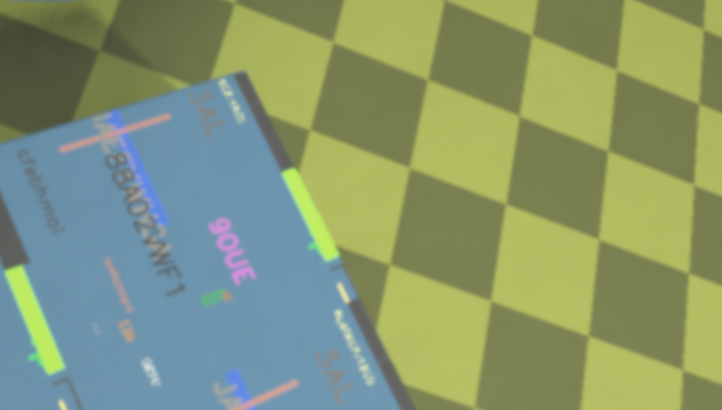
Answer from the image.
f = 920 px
Q1. From where this photo was taken, how far away is pixel x=685, y=329? [centimeters] Tell me briefly.
A1. Around 32.8 cm.

Q2. From where this photo was taken, how far away is pixel x=533, y=219? [centimeters] Tell me briefly.
A2. Around 32.1 cm.

Q3. From where this photo was taken, how far away is pixel x=338, y=82? [centimeters] Tell me briefly.
A3. Around 31.2 cm.

Q4. From where this photo was taken, how far away is pixel x=627, y=306? [centimeters] Tell me briefly.
A4. Around 32.2 cm.

Q5. From where this photo was taken, how far away is pixel x=28, y=125? [centimeters] Tell me briefly.
A5. Around 26.5 cm.

Q6. From where this photo was taken, how far away is pixel x=460, y=182? [centimeters] Tell me briefly.
A6. Around 31.6 cm.

Q7. Distance of pixel x=627, y=306 relative to pixel x=338, y=82? [centimeters] Tell me briefly.
A7. It comes to 12.3 cm.

Q8. Measure how far pixel x=533, y=219 and pixel x=28, y=125 are from each other. [centimeters] Tell me briefly.
A8. That's roughly 16.8 cm.

